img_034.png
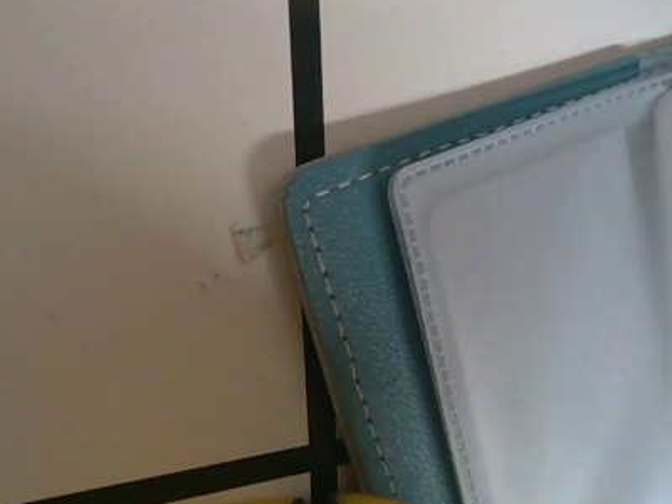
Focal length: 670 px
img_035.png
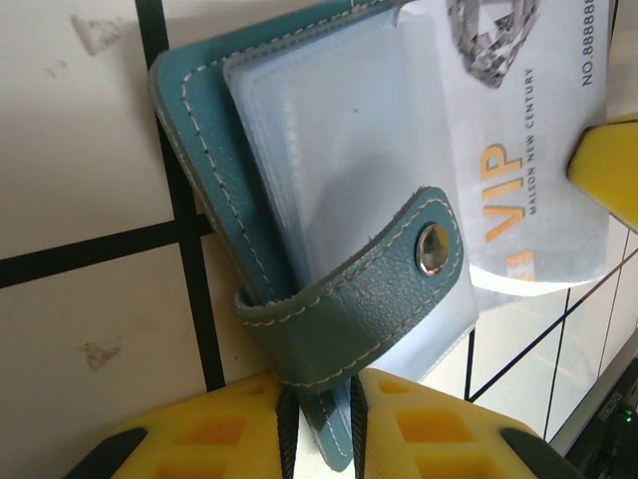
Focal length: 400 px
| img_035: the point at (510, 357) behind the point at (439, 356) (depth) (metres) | 0.069 |
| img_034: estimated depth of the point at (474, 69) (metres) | 0.089 |
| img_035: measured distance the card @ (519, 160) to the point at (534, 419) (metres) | 0.189 |
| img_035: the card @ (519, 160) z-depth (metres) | 0.104 |
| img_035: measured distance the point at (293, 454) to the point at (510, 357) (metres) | 0.130 |
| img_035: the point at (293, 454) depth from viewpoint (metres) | 0.090 |
